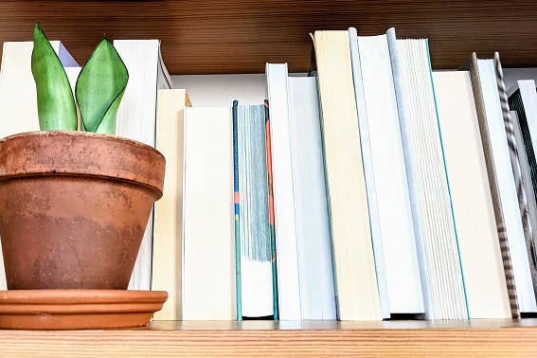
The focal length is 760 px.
Distance of the cream colored book at (345,179) from the lens, in cm? Roughly is fine.

About 62 centimeters

what's the real distance the terracotta saucer at (70,308) to the terracotta flower pot at (73,207)
(in cm) Roughly is fine.

About 8 centimeters

how far apart the cream colored book at (345,179) and point (15,87)
(in cm) Roughly is fine.

About 31 centimeters

How much distance lies between point (510,24) and point (347,199), point to point, in cm? Roughly is fine.

About 27 centimeters

Camera-to-terracotta flower pot range, in cm? Roughly is fine.

About 55 centimeters

So how far away from us is point (200,256) in this picture, in cm? Roughly is fine.

About 64 centimeters

In this photo, does the terracotta saucer lie less than 20 centimeters from the point the shot was taken from?

Nope

